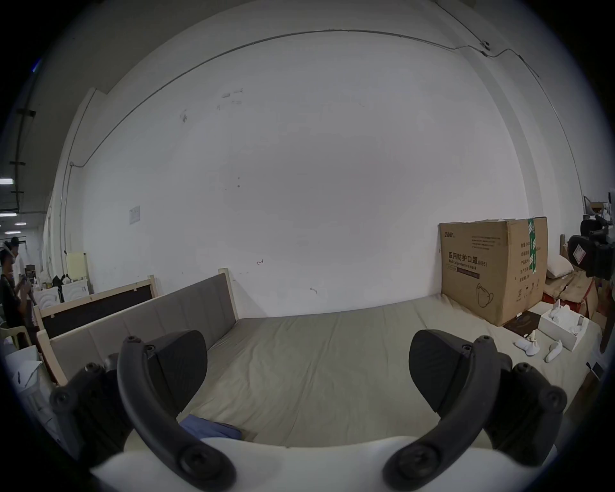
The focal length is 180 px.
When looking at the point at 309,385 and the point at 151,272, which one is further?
the point at 151,272

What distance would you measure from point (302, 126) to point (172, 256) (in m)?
1.435

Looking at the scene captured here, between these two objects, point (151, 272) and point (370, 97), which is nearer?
point (370, 97)

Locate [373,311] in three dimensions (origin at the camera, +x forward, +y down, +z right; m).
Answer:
(1.050, 0.405, 0.410)

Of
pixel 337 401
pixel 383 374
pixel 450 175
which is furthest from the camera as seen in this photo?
pixel 450 175

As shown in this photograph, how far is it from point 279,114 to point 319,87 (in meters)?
0.393

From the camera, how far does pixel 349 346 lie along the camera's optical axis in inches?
28.89

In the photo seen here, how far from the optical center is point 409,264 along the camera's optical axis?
1089mm

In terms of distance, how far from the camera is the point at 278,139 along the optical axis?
1112 mm

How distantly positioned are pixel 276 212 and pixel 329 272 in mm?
509

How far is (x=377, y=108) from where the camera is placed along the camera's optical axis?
1018 mm

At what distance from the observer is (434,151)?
39.36 inches

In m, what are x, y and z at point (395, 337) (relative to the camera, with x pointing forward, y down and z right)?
(0.717, 0.422, 0.406)

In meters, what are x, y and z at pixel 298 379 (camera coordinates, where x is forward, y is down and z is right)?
(0.563, 0.494, -0.034)

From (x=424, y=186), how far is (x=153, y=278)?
232.4 cm

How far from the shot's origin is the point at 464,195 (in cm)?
99.7

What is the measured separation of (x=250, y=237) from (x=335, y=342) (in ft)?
2.729

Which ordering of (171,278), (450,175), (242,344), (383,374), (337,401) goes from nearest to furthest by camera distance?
(337,401) → (383,374) → (242,344) → (450,175) → (171,278)

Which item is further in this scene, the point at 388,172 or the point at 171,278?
the point at 171,278

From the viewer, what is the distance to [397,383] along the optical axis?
444mm

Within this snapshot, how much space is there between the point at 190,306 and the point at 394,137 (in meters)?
1.614

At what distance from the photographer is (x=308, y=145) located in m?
1.096

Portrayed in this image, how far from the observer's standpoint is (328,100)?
1.051 m
